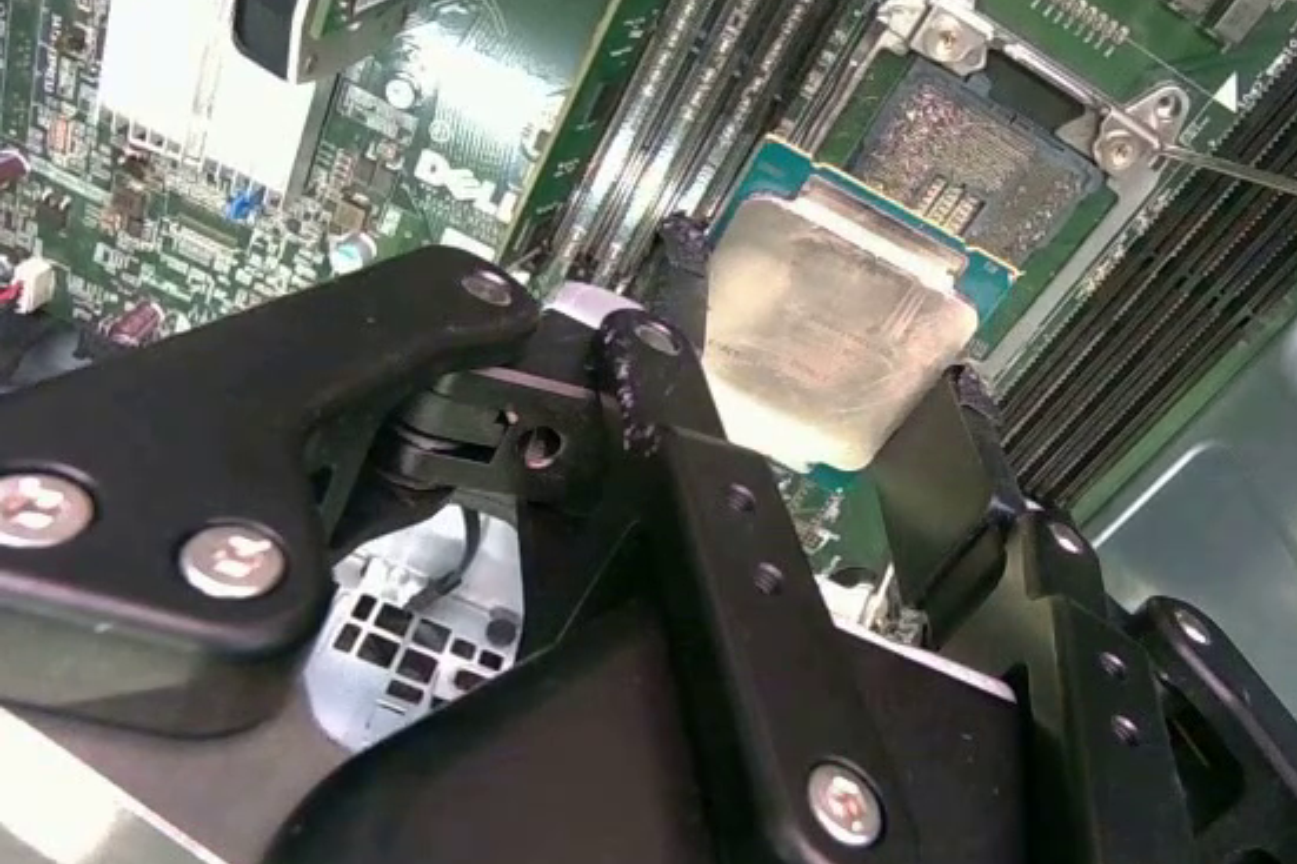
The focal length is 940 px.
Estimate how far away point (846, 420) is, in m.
0.156
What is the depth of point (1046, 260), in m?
0.223
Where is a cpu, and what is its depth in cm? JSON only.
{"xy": [836, 326], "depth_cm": 14.6}
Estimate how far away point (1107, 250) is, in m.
0.222
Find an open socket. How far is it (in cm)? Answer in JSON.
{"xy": [987, 147], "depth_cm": 20.7}
